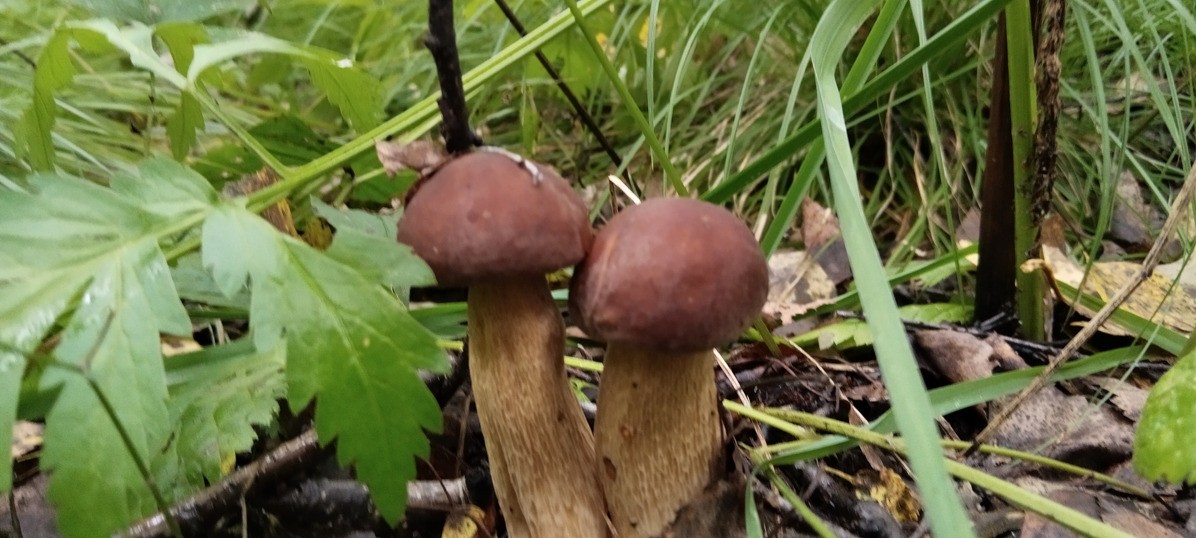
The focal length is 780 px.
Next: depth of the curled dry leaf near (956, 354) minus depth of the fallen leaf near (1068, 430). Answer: around 4cm
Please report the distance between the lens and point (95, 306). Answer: around 15cm
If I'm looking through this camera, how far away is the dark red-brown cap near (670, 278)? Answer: around 17cm
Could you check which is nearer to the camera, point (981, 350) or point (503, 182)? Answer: point (503, 182)
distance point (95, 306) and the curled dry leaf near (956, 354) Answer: around 25cm
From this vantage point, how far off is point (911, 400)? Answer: around 13cm
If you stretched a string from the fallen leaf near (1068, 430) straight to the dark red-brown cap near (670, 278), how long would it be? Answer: around 14cm
